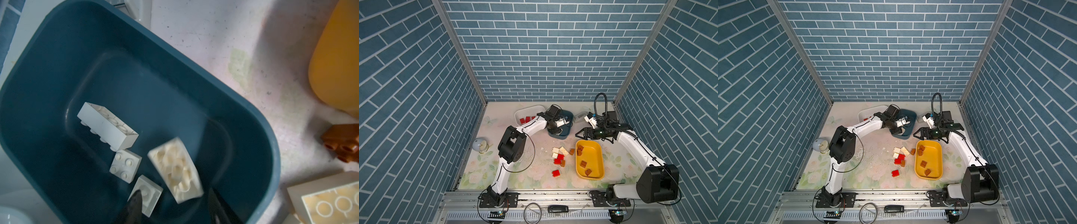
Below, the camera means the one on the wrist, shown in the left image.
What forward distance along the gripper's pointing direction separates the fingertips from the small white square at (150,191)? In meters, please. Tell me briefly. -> 0.034 m along the approach axis.
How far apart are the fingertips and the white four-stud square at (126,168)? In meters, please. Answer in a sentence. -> The fingertips are 0.085 m from the white four-stud square at (126,168).
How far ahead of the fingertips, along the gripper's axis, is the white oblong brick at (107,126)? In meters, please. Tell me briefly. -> Approx. 0.067 m.
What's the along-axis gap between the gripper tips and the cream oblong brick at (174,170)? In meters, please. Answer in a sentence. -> It's 0.032 m.
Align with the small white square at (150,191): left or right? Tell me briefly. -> Left, that's it.
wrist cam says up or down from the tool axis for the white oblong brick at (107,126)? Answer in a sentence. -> Go up to aim at the white oblong brick at (107,126).
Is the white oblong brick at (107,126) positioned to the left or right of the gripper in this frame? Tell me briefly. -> The white oblong brick at (107,126)? left.
